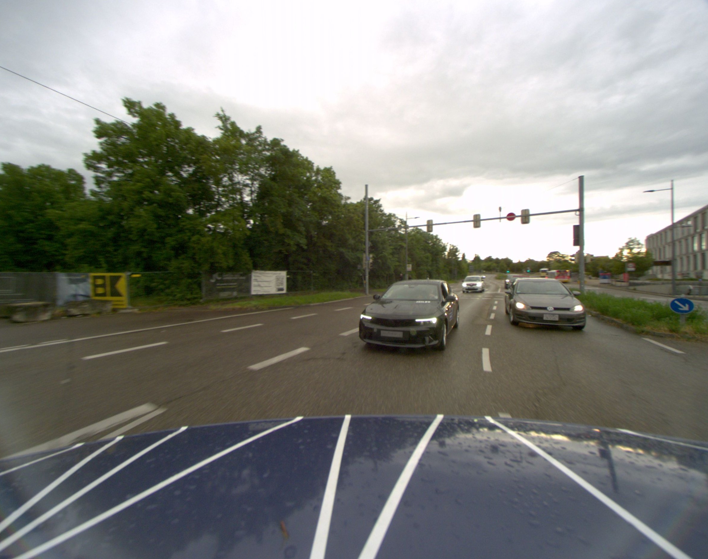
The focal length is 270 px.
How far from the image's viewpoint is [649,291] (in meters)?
29.0

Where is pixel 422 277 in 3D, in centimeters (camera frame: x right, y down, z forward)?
(1418, -32, 5716)

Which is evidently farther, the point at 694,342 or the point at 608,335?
the point at 608,335

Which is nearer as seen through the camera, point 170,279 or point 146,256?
point 146,256

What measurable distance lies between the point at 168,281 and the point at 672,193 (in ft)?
134

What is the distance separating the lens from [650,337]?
7210mm

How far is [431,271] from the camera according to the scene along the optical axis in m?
58.4

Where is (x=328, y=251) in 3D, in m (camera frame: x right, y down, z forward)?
(-2.26, -2.49, 24.17)

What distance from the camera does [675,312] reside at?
7334 mm

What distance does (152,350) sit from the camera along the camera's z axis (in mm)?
6540

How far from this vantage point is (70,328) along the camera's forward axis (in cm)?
985

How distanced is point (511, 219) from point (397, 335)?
1763cm

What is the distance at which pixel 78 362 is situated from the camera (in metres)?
5.72

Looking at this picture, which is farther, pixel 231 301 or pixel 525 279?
pixel 525 279

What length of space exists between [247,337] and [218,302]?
1014cm

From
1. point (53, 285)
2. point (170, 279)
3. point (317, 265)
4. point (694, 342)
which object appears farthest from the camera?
point (317, 265)

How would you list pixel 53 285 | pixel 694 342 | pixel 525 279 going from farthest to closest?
pixel 525 279, pixel 53 285, pixel 694 342

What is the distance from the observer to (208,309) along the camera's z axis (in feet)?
44.4

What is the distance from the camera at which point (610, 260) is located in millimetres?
42973

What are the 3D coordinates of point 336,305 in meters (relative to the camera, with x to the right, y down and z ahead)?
(-1.09, 1.59, 16.88)

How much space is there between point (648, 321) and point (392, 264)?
2855cm

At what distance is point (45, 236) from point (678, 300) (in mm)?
54260

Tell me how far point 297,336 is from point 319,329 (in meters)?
1.21
